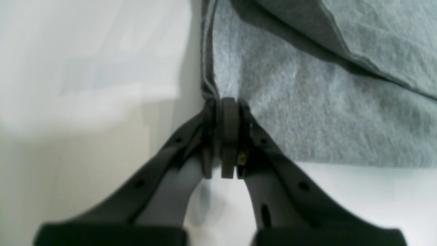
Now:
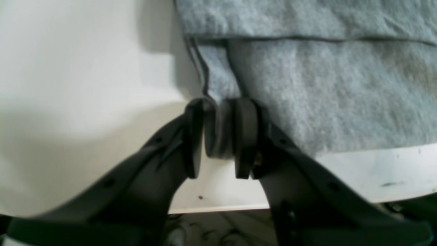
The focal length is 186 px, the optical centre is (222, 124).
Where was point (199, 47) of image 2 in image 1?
moved
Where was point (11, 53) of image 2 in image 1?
out of view
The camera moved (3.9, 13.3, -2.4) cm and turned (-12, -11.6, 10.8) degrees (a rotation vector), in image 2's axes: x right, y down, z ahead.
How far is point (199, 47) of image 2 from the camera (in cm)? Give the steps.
Same point in image 1: it moved, so can't triangulate
Depth ≈ 11.5 cm
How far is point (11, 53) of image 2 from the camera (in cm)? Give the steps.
Same point in image 1: out of view, so can't triangulate
Depth ≈ 15.3 cm
